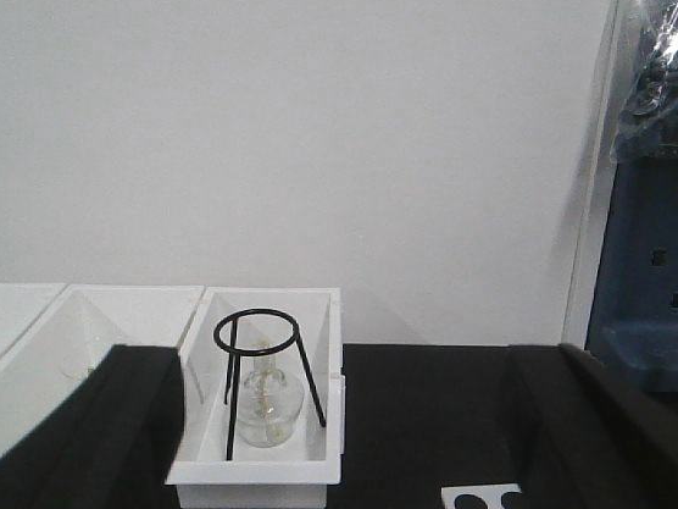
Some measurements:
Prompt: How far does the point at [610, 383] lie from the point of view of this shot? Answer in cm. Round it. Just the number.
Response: 9

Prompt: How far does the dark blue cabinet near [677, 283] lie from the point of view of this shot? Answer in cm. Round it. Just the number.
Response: 73

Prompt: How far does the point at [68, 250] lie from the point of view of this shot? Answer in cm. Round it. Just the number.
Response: 76

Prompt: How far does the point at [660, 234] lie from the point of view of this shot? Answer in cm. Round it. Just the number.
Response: 70

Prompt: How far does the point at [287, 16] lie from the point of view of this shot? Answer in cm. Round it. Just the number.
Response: 64

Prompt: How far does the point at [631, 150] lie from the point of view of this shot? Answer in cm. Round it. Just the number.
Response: 60

